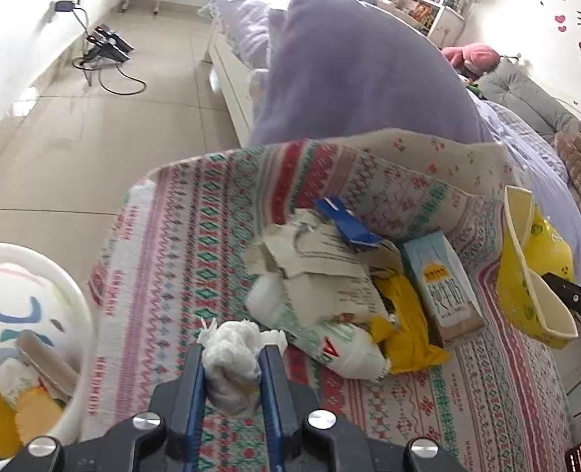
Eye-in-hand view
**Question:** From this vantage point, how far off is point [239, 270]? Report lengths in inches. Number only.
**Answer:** 10.8

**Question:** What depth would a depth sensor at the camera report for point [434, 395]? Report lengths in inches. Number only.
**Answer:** 10.5

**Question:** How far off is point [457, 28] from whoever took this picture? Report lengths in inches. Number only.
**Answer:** 96.2

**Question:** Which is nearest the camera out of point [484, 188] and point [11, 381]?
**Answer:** point [11, 381]

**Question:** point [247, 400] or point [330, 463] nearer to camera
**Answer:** point [330, 463]

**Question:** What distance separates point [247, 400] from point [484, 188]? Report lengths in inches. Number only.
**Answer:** 14.4

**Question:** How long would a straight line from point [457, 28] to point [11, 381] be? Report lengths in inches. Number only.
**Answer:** 139.9

